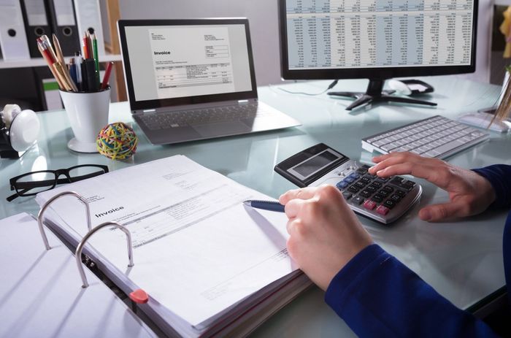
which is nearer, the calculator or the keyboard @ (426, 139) calculator
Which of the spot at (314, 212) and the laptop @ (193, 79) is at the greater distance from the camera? laptop @ (193, 79)
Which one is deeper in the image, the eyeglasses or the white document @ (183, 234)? eyeglasses
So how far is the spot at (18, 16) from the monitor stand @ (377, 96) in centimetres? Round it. 96
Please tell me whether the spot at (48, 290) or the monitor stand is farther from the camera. monitor stand
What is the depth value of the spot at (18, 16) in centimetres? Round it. 167
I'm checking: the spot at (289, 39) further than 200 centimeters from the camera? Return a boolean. False
